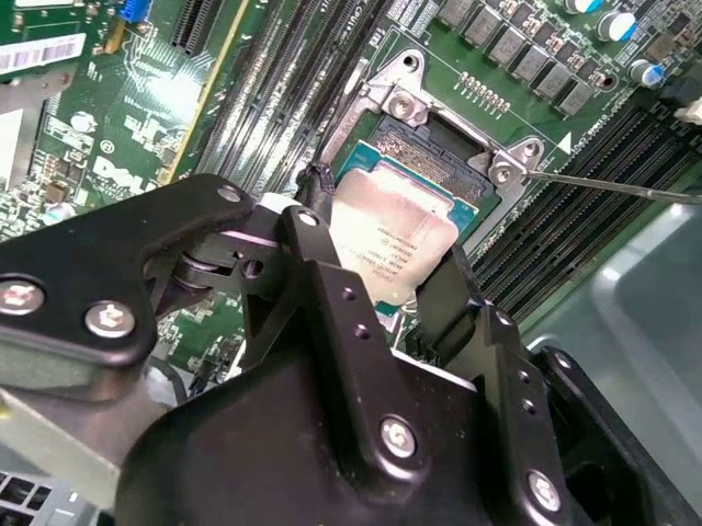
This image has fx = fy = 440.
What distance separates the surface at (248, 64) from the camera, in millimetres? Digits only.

149

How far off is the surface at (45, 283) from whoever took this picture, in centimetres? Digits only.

6.3

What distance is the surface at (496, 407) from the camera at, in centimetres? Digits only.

8.5

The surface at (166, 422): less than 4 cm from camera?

no

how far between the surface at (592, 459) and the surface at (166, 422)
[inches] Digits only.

3.6

